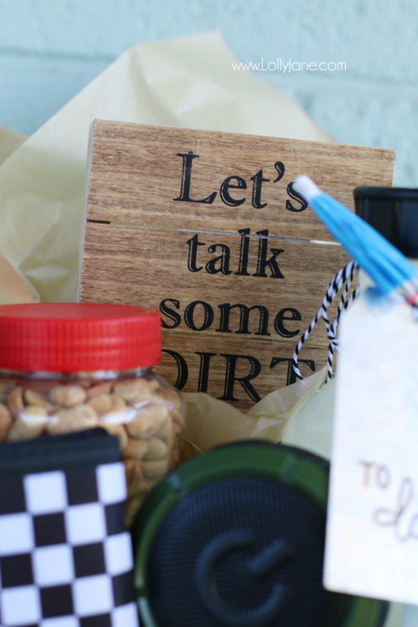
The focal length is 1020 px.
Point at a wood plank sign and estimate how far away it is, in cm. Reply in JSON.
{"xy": [218, 245], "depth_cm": 53.9}
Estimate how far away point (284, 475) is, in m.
0.398
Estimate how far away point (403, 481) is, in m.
0.395
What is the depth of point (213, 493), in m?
0.399
